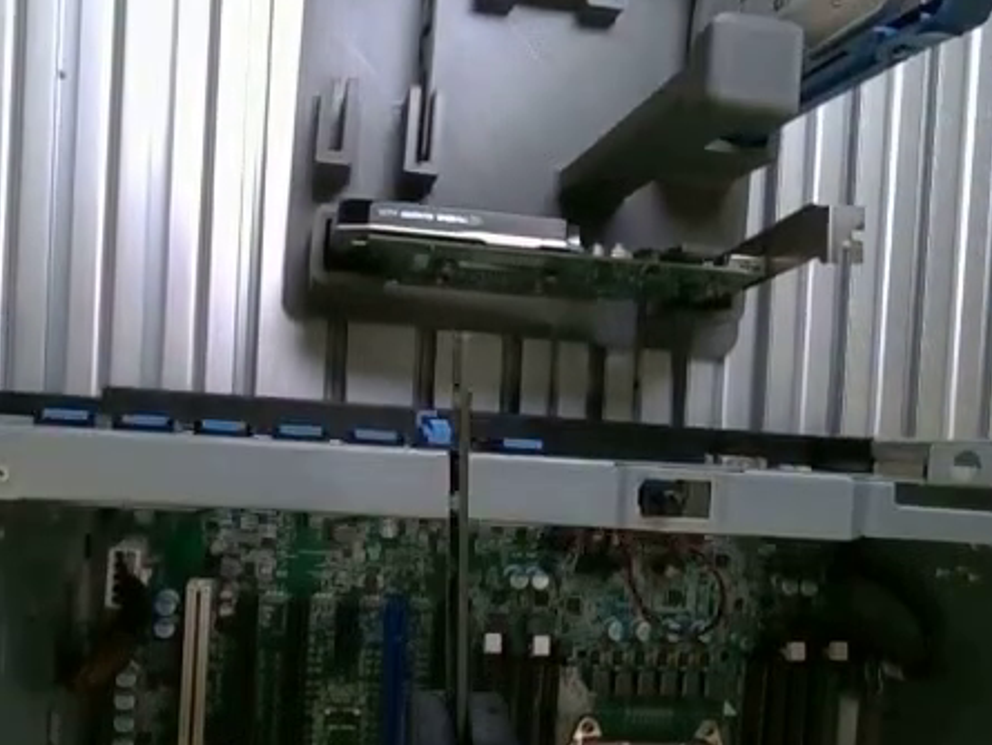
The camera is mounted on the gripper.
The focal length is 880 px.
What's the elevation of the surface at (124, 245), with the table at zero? 0.000 metres
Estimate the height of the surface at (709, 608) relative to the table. 0.016 metres
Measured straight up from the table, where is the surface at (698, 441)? 0.017 metres
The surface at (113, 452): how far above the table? 0.168 metres
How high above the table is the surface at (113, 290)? 0.000 metres
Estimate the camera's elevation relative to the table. 0.382 metres
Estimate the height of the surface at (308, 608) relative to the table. 0.019 metres
